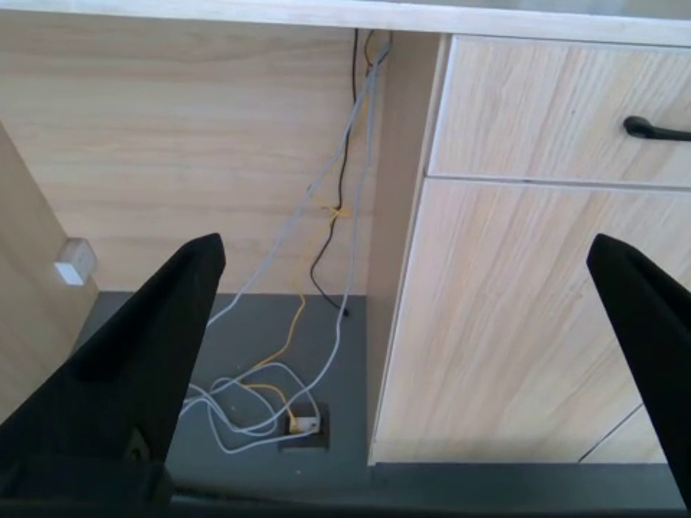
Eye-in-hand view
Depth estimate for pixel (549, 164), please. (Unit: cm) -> ~41.9 cm
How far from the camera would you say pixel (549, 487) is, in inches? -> ~39.4 in
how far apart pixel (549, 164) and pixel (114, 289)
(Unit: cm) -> ~129.7 cm
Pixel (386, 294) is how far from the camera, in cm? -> ~72.6 cm
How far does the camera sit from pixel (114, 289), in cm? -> ~140.6 cm
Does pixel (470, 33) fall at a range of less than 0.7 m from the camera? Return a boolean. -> true
